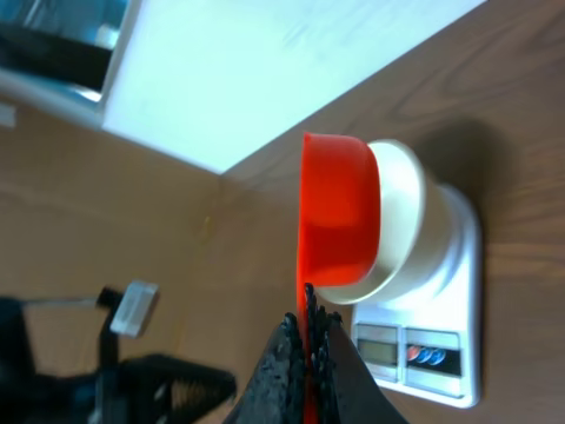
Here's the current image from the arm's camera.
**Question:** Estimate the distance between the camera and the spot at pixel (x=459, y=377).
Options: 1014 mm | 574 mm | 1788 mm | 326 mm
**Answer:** 326 mm

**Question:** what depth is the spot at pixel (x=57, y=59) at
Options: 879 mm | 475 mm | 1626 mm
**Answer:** 879 mm

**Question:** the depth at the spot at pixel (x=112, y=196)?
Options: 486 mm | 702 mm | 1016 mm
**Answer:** 1016 mm

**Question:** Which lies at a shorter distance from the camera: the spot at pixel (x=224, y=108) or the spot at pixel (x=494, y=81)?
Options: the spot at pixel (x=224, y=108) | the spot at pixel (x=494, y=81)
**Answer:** the spot at pixel (x=494, y=81)

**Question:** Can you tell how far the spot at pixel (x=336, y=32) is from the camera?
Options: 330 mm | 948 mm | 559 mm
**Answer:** 559 mm

